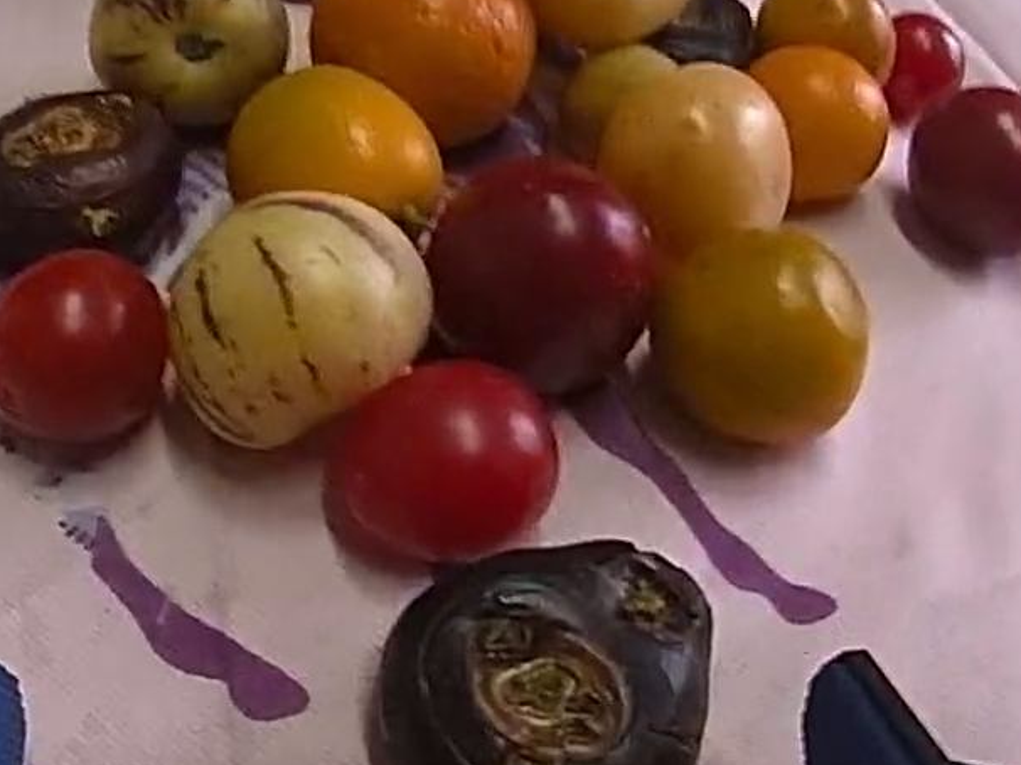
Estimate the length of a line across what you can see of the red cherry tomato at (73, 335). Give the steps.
Physical span ≈ 2.9 cm
Opposite edges: (73, 251), (73, 445)
Span in pixels = 445 − 251 = 194 px
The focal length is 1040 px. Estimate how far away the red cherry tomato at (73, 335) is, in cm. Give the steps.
Distance = focal length × physical span ÷ span in pixels = 1040 × 2.9 ÷ 194 = 15.5 cm
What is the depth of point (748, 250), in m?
0.164
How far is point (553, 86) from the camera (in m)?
0.239
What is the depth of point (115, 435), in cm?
16.4
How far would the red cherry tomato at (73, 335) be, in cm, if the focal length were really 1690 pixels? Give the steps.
Distance = focal length × physical span ÷ span in pixels = 1690 × 2.9 ÷ 194 = 25.3 cm
